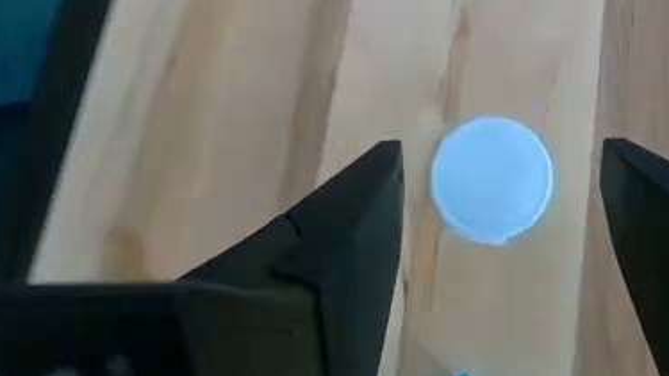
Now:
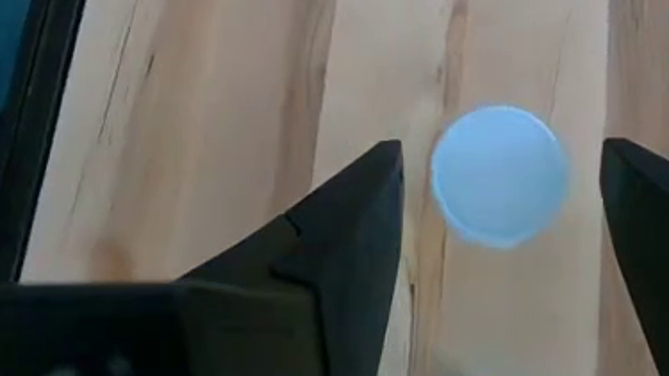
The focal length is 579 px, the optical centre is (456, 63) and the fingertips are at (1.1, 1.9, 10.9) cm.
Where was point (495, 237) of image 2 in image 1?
[487, 237]
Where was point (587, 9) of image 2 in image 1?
[582, 33]
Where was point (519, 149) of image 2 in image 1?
[512, 158]
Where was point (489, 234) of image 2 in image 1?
[482, 234]
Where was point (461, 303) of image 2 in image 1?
[451, 302]
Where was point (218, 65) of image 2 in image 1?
[233, 70]
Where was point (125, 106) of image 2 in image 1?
[144, 100]
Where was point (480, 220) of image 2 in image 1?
[474, 221]
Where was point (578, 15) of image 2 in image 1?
[573, 38]
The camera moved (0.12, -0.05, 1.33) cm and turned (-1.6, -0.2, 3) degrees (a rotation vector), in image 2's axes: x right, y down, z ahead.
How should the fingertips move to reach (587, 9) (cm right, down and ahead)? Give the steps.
In image 1: (582, 33)
Lens distortion: small
Corrected for the turn = (582, 33) rotated by (1.6, 0.2, -3) degrees = (582, 10)
Parallax in x = 582 - 587 = -5 px, too small to triangulate
Depth: about 17.8 cm
Right of the camera = (x - centre x) * depth / focal length = (587 - 456) * 17.8 / 579 = 4.0 cm
Down from the camera = (y - centre y) * depth / focal length = (9 - 63) * 17.8 / 579 = -1.7 cm
From the fingertips = (right, down, depth) - fingertips = (4.0, -1.7, 17.8) - (1.1, 1.9, 10.9) = (2.9, -3.6, 6.9) cm
Between the fingers? no
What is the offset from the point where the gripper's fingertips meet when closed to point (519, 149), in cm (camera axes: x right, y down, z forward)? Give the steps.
In image 1: (512, 158)
Lens distortion: small
Corrected for the turn = (512, 158) rotated by (1.6, 0.2, -3) degrees = (518, 138)
Parallax in y = 138 - 149 = -11 px
Pixels from centre = 138 - 63 = 75 px
Depth = (focal length * move down - pixels from centre * move ahead) / parallax = (579 * (-0.05) - 75 * 1.33) / (-11) = (-28.95 - 99.75) / (-11) = -128.7 / (-11) = 11.7 cm
Right of the camera = (x - centre x) * depth / focal length = (519 - 456) * 11.7 / 579 = 1.3 cm
Down from the camera = (y - centre y) * depth / focal length = (149 - 63) * 11.7 / 579 = 1.7 cm
From the fingertips = (right, down, depth) - fingertips = (1.3, 1.7, 11.7) - (1.1, 1.9, 10.9) = (0.2, -0.2, 0.8) cm
Between the fingers? maybe
